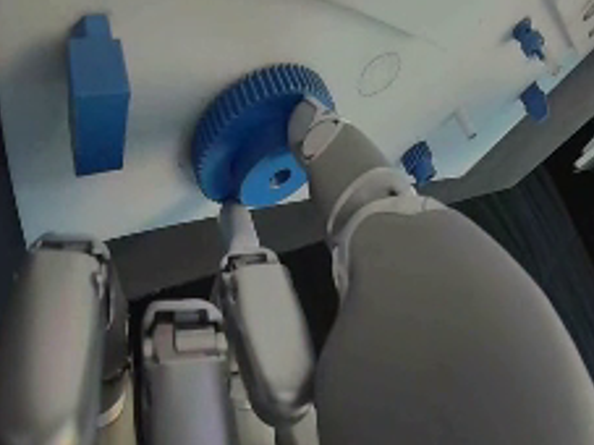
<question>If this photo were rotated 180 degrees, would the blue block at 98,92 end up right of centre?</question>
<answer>yes</answer>
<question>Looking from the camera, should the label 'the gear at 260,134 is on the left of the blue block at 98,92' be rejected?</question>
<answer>yes</answer>
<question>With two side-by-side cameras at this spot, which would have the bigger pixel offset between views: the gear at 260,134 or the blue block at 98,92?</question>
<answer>the blue block</answer>
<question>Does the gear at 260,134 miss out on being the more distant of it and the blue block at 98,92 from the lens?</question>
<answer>no</answer>
